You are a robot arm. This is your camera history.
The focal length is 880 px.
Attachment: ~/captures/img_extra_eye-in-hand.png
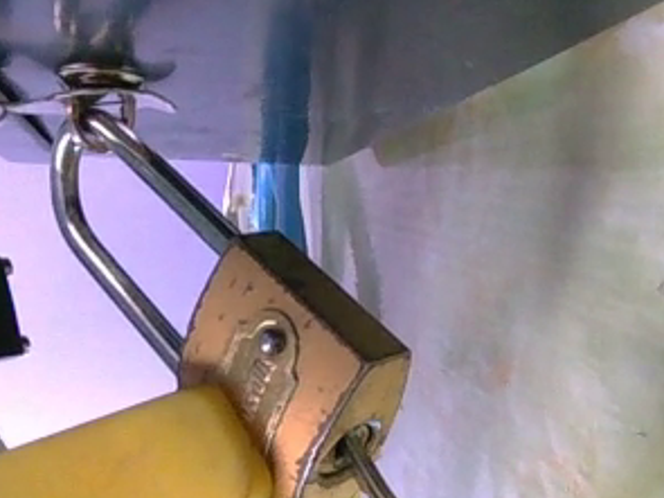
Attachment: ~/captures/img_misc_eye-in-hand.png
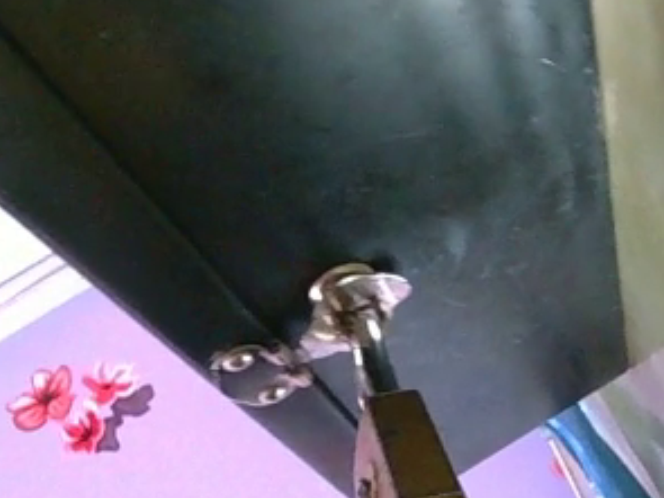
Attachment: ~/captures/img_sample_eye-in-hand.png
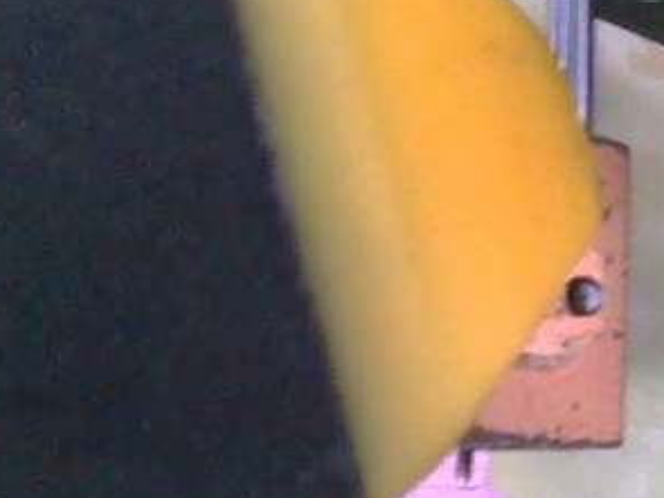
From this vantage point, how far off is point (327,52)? 4.2 cm
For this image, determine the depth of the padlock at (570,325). 6.9 cm
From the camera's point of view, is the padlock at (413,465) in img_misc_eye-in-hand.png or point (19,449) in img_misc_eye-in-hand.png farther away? Point (19,449) in img_misc_eye-in-hand.png
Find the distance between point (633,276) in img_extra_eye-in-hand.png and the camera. 10.6 cm
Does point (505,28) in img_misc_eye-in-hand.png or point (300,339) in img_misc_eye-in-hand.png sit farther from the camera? Point (300,339) in img_misc_eye-in-hand.png
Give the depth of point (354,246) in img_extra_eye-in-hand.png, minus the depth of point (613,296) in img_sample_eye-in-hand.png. 19.1 cm
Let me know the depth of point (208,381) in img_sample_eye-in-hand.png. 3.8 cm
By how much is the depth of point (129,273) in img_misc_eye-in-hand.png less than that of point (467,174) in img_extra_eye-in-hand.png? 3.3 cm
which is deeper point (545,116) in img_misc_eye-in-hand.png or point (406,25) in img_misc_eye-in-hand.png Point (545,116) in img_misc_eye-in-hand.png
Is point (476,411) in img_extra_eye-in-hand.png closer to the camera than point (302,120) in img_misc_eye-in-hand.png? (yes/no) No
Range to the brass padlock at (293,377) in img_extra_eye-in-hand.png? 10.5 cm
